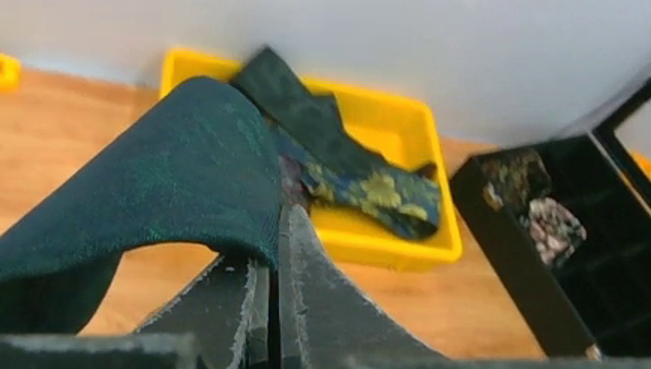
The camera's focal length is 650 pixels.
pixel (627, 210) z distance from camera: 94.6 centimetres
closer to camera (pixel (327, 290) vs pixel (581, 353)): pixel (327, 290)
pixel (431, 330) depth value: 78.2 centimetres
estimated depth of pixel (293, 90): 80.2 centimetres
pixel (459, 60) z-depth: 86.5 centimetres
